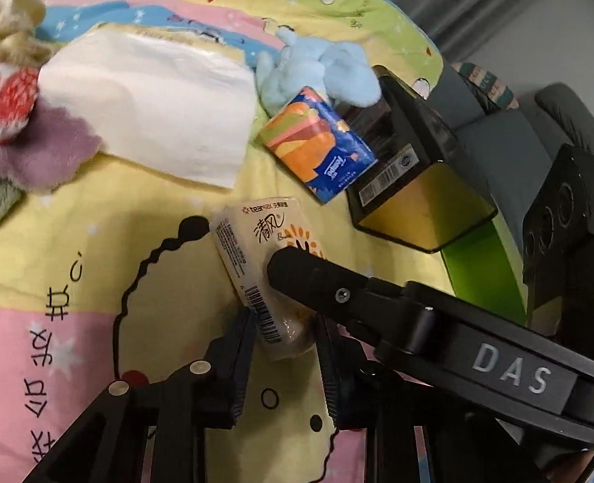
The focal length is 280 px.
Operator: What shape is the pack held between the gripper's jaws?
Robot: A rounded rectangular block
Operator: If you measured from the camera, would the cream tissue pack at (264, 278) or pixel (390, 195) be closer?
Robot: cream tissue pack at (264, 278)
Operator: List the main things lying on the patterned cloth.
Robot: Tissue packs, soft toys, a white paper-like sheet, a black box
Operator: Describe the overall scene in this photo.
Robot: A black gripper reaches over a colourful cartoon-patterned cloth towards a small packet. Soft toys, a flat white item, another packet and a dark box lie further back. Dark grey upholstered-looking furniture is visible in the background at the upper right.
